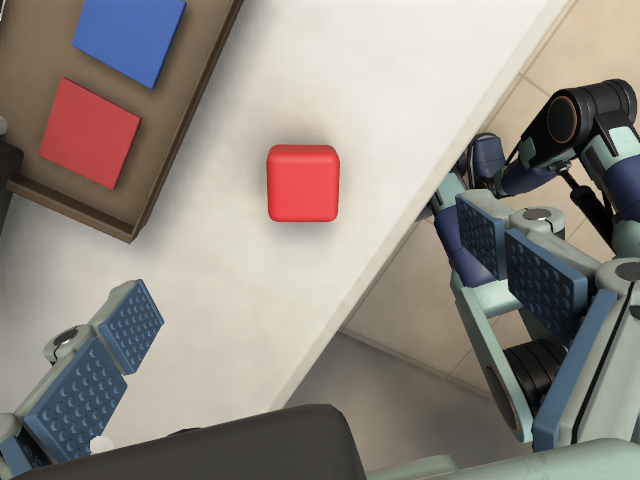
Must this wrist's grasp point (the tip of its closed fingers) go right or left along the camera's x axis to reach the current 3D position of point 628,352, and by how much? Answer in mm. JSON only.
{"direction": "right", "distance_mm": 72}

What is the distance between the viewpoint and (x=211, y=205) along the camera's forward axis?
30.7 centimetres

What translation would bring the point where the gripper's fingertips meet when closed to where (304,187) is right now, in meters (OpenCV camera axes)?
(-0.003, -0.045, 0.092)

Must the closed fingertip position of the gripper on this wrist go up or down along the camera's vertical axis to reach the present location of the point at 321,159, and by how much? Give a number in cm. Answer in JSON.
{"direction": "up", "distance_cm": 6.2}

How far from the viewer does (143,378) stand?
0.372 m

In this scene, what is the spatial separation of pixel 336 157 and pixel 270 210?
58mm

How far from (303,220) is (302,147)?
0.168 ft

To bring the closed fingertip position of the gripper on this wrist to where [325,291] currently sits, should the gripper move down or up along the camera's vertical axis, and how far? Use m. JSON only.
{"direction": "down", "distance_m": 0.036}

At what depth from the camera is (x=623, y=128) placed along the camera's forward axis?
60.0 cm

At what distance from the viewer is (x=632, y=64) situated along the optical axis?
102.5 centimetres

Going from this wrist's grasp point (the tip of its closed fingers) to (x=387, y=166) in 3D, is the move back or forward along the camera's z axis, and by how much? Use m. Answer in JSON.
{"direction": "forward", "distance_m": 0.130}

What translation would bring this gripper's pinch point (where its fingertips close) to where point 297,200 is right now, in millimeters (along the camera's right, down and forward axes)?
(-8, -36, 95)

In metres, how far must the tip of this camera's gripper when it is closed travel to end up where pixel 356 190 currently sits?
0.149

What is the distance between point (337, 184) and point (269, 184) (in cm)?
4.6

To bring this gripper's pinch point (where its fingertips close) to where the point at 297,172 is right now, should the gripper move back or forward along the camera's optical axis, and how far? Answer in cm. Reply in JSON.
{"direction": "forward", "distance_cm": 8.8}

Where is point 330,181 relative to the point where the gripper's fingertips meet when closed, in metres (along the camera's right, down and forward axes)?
(0.015, -0.049, 0.091)

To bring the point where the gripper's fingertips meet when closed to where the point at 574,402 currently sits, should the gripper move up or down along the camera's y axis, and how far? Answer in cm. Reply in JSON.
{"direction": "down", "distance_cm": 1.9}

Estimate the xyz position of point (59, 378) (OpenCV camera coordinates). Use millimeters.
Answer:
(-78, 41, 117)

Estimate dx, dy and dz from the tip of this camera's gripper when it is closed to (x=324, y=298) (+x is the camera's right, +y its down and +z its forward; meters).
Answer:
(0.012, 0.043, 0.175)

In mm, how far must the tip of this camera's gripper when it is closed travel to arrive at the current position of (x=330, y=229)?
151
